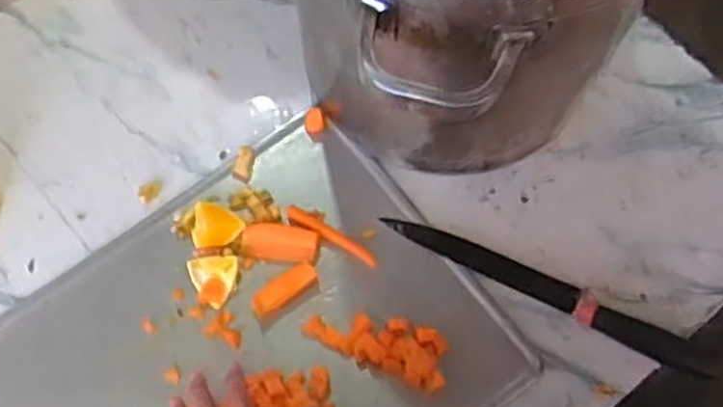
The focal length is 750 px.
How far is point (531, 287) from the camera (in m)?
0.643
